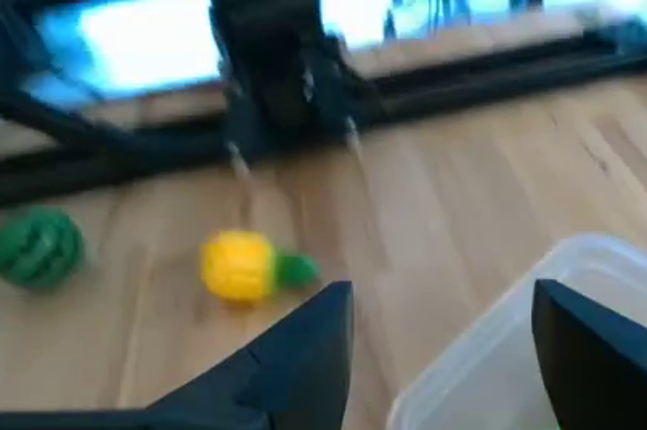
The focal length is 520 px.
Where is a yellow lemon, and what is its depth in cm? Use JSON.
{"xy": [243, 267], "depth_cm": 34.6}
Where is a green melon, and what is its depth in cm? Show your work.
Pixel: (36, 246)
Opposite edges: (5, 219), (65, 279)
Apparent size = √((65 - 5)² + (279 - 219)²) = 85 px
True size ≈ 5.8 cm
Depth = focal length × true size / apparent size = 520 × 5.8 / 85 = 35.5 cm
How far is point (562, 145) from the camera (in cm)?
46.2
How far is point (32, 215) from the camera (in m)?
0.372
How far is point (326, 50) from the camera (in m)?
0.468
